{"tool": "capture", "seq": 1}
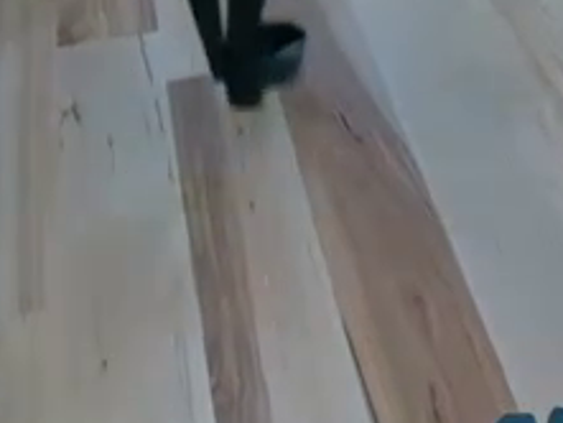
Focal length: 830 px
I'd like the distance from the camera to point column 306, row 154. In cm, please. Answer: That's 33.0 cm.
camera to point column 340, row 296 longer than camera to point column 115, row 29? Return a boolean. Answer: false
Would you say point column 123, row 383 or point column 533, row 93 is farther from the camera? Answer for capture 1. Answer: The more distant is point column 533, row 93.
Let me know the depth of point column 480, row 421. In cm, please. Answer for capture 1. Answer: I'd estimate 23.4 cm.
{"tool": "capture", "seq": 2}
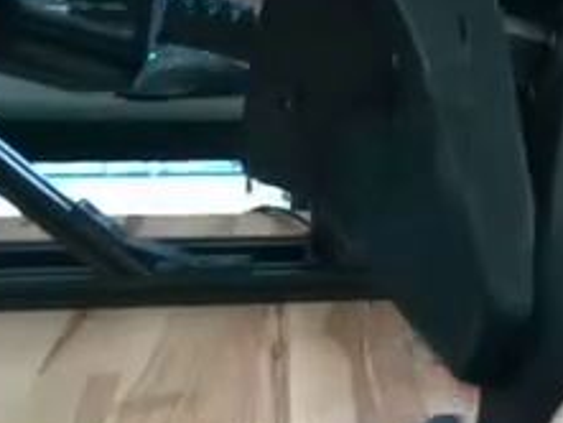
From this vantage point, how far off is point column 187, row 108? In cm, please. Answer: 85.9 cm or so.
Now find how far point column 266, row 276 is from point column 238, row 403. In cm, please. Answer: They're about 13.1 cm apart.
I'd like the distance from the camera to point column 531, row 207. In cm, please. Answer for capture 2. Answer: It's 8.2 cm away.
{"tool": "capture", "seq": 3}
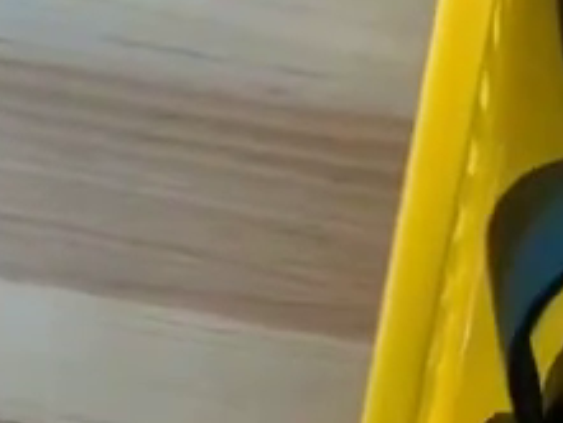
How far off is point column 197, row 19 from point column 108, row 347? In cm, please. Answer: Roughly 5.3 cm in a straight line.
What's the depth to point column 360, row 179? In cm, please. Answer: Around 13.2 cm.
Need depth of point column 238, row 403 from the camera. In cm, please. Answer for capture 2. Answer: Roughly 42.5 cm from the viewpoint.
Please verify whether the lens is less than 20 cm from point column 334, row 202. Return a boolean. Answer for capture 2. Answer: true
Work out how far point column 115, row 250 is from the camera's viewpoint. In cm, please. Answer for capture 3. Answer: Depth: 13.7 cm.
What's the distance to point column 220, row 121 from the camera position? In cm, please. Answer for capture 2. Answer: Point column 220, row 121 sits about 85.9 cm away.
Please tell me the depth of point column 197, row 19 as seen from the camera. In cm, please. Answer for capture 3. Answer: Somewhere near 13.4 cm.
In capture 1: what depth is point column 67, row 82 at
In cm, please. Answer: Its depth is about 38.3 cm.
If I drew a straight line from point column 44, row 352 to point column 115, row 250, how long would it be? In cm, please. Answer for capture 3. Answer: 2.0 cm
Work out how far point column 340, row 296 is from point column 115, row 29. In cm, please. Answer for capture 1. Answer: I'd say 19.3 cm.
